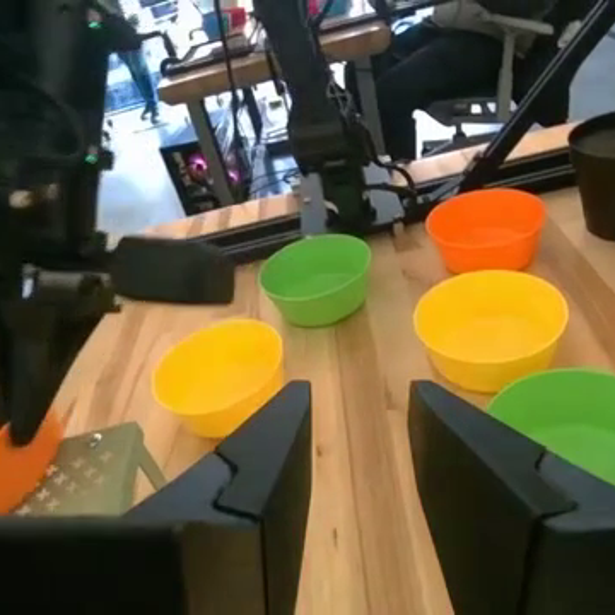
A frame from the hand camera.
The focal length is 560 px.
- If I wanted my jaws lined up with the yellow mini bowl @ x=219, y=369, how far would I slide sideways, in inches?
= left: 4.0
- If the hand keeps moving straight where it points, how far until the fingertips are level with the yellow mini bowl @ x=219, y=369, in inches? Leave out the unit.
= 15.1
